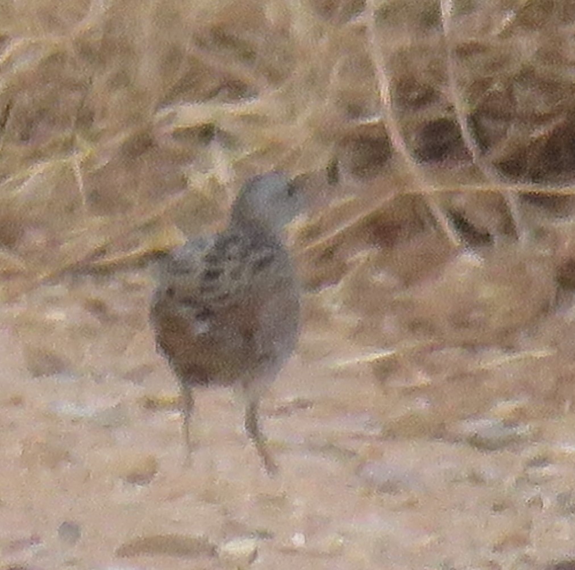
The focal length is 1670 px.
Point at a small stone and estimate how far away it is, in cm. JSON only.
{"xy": [167, 545], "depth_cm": 118.5}
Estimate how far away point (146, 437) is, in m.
1.273
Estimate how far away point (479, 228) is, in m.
1.475
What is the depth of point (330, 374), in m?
1.341
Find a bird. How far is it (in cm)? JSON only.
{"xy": [233, 304], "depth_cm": 111.6}
